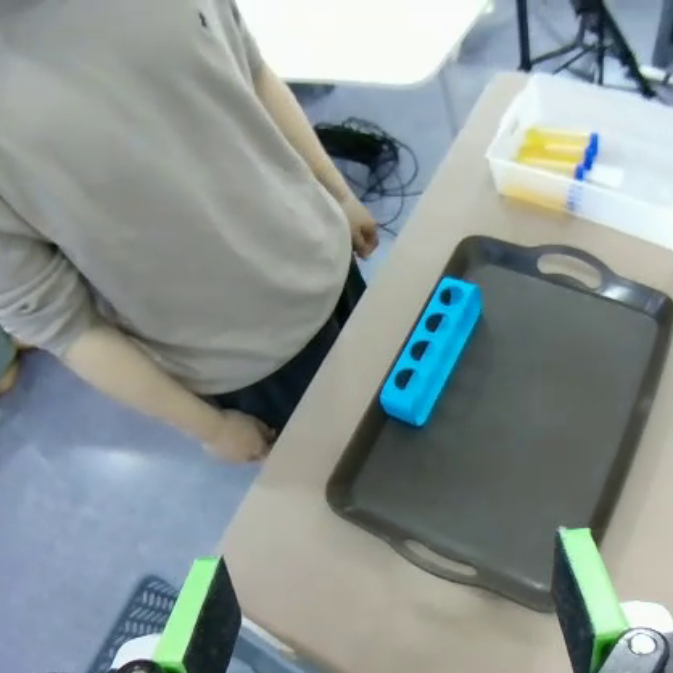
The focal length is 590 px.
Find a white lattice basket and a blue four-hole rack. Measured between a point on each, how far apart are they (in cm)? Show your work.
White lattice basket: at (609, 211), depth ≈ 66.5 cm
Blue four-hole rack: at (432, 348), depth ≈ 63.5 cm
Offset across the image ≈ 30.2 cm
Depth offset = 66.5 − 63.5 = 3.0 cm
Distance = √(offset across the image² + depth offset²) = √(30.2² + 3.0²) = 30.3 cm
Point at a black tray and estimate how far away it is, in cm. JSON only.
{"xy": [545, 437], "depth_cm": 60.8}
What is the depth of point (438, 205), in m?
0.784
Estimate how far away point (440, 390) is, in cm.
65.0
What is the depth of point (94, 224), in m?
0.505
